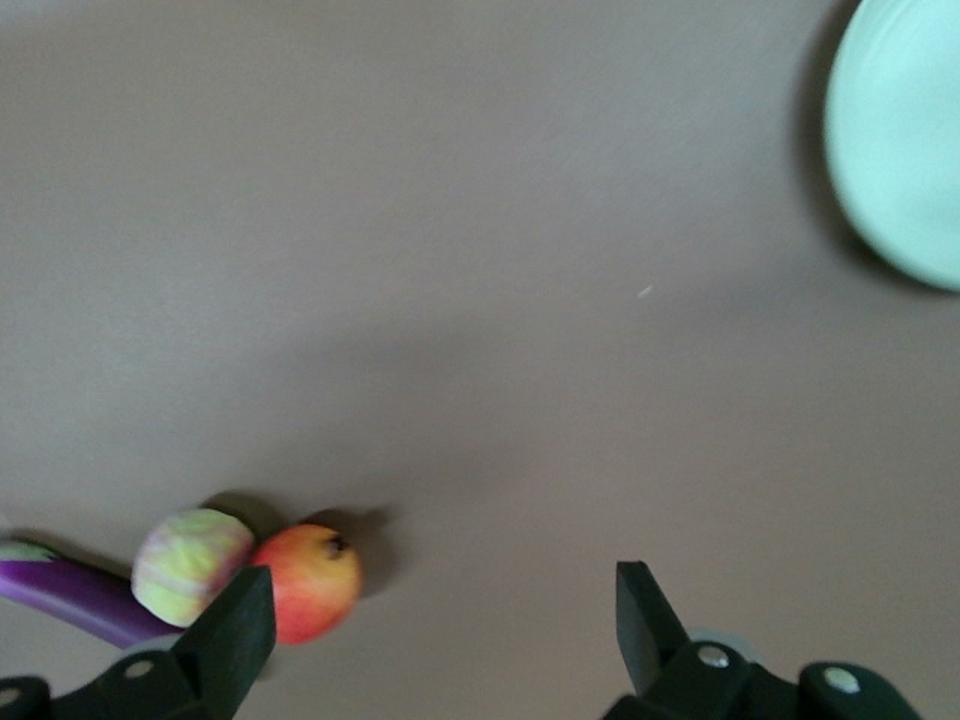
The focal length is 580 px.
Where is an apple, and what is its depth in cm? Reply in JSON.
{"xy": [315, 566], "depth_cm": 38.2}
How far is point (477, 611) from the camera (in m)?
0.44
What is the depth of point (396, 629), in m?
0.45
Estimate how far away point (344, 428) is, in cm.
41.6
